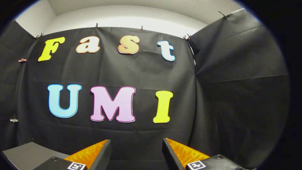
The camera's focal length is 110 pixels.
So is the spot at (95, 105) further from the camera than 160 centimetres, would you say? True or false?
false

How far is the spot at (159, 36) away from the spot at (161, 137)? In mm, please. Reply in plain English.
Straight-line distance, the spot at (159, 36) to the spot at (161, 137): 1179 millimetres.

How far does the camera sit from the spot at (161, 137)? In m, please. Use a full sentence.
The camera is separated from the spot at (161, 137) by 0.802 metres.

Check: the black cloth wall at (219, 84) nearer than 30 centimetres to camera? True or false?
false

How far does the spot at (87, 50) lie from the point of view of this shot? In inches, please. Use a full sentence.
From the lens, the spot at (87, 50) is about 32.1 inches away.

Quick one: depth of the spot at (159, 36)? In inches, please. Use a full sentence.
The spot at (159, 36) appears at a camera distance of 43.4 inches.

